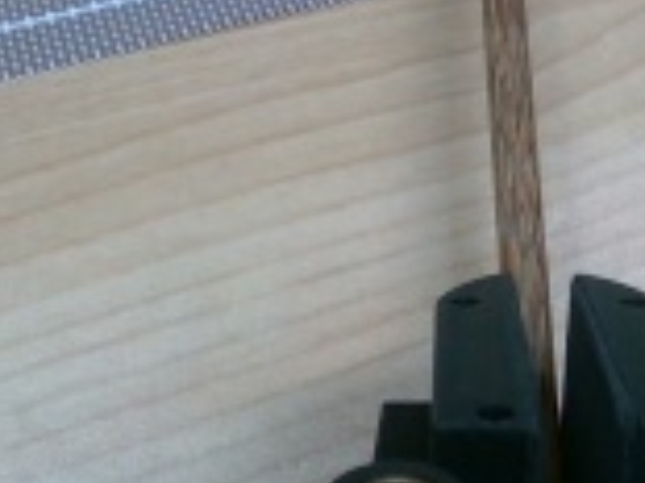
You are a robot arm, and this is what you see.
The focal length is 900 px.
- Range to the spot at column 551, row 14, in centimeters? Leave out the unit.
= 17.3
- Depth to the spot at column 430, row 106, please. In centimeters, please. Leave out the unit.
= 16.0
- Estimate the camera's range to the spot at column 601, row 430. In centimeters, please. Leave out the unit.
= 8.1
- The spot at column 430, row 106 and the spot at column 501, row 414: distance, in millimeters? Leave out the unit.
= 91
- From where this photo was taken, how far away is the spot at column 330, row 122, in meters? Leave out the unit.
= 0.159
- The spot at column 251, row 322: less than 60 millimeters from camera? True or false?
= false
